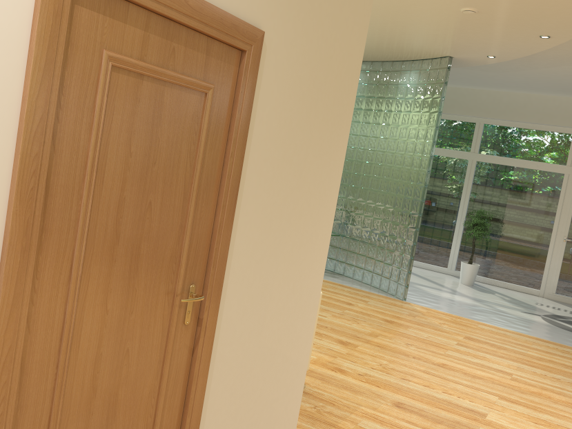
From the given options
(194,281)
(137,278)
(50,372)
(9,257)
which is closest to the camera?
(9,257)

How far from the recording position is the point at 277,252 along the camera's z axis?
281 cm

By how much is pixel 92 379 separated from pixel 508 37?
6.21 metres

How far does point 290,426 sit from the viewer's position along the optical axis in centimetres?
335

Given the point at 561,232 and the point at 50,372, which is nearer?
the point at 50,372

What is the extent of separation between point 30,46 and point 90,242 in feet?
1.93

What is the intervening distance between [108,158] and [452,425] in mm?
3522

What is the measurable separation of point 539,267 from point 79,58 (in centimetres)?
1081

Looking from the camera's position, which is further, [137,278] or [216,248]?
[216,248]

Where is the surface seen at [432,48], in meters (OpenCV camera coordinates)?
(1.88, -2.13, 7.90)

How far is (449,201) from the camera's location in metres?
11.8

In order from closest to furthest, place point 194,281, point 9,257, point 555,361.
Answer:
point 9,257 < point 194,281 < point 555,361

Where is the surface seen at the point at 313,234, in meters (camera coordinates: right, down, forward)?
(0.14, 0.10, 3.13)

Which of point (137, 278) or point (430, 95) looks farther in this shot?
point (430, 95)

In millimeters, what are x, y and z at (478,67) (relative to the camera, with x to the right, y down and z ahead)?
(2914, -2235, 9385)

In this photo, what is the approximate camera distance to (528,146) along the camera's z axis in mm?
11152

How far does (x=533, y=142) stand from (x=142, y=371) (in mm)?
10416

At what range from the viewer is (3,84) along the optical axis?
55.8 inches

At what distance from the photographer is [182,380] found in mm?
2349

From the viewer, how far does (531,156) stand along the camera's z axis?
11130 millimetres

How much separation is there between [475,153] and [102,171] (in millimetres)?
10645

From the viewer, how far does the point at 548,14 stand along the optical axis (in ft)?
18.7

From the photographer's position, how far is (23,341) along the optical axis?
163 centimetres
